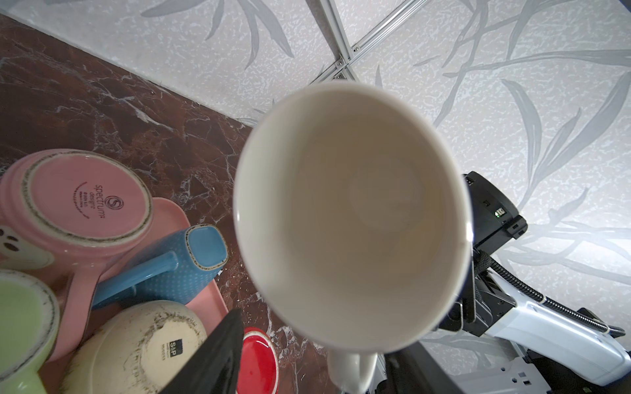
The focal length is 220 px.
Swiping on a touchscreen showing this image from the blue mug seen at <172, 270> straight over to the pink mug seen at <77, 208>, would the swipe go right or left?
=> left
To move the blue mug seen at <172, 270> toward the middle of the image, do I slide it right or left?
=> right
